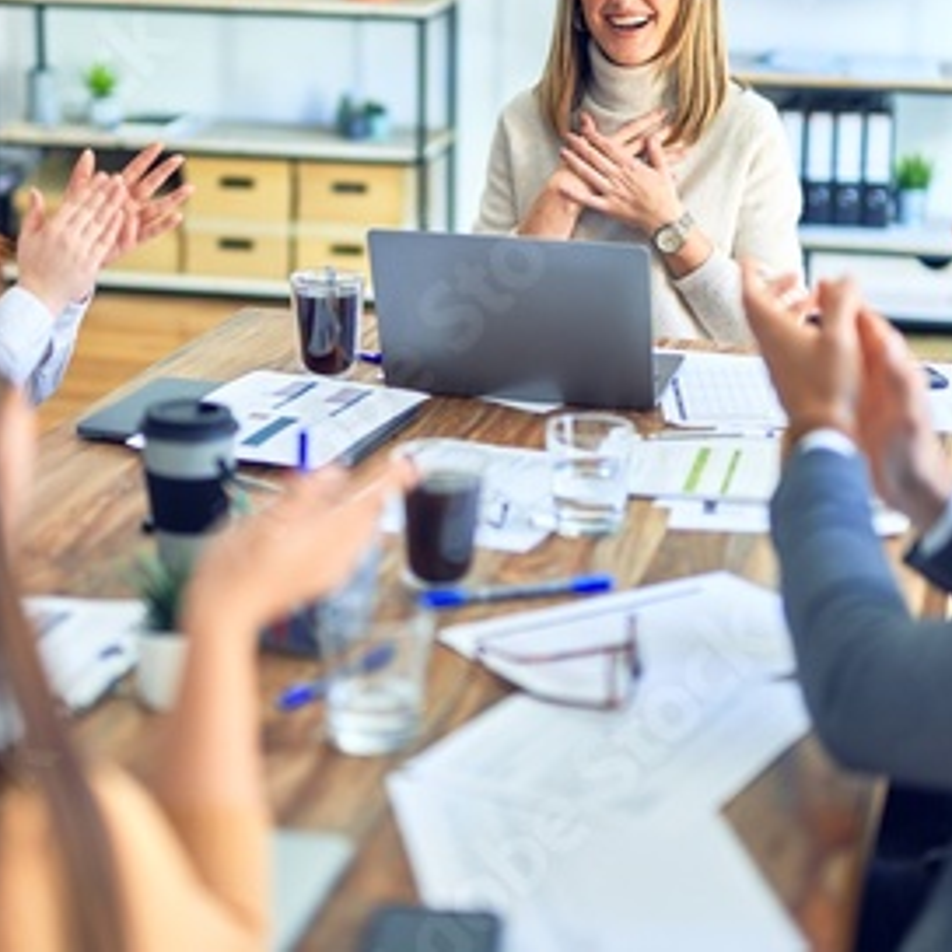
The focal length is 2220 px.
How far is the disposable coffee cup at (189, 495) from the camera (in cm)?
174.8
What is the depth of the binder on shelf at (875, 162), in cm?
499.2
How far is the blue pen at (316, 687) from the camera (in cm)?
156.7
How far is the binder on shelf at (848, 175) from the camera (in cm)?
500.8
